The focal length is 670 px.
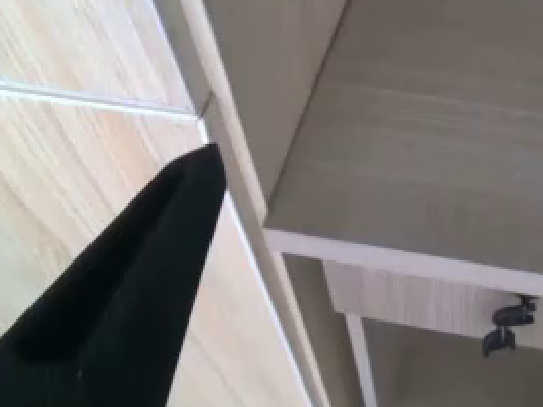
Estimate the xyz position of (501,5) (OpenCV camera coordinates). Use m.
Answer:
(0.190, -0.162, 0.522)

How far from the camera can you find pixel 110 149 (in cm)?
40.9

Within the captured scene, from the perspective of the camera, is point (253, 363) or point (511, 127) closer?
point (511, 127)

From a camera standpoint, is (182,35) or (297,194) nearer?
(182,35)

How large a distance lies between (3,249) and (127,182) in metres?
0.18

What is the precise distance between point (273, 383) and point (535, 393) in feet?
1.43

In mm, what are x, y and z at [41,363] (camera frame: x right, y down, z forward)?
(-27, 20, 92)

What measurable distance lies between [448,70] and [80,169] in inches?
10.36

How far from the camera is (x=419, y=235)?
41.8 centimetres

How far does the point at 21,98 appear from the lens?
0.39 meters

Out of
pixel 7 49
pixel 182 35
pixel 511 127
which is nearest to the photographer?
pixel 182 35

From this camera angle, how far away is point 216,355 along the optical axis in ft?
2.15

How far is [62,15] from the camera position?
1.073 ft

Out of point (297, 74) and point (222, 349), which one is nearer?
point (297, 74)

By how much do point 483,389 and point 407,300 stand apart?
505 millimetres

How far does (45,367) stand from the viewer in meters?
0.09

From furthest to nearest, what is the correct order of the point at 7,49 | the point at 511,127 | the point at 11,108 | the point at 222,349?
the point at 222,349 → the point at 511,127 → the point at 11,108 → the point at 7,49

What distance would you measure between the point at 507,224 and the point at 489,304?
0.240 ft

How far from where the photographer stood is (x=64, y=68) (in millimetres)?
359

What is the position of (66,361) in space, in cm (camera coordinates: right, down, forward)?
(-2.5, 2.0, 9.2)

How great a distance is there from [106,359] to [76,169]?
0.36 metres

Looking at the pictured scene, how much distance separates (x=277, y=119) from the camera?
441 mm

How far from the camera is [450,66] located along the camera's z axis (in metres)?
0.49
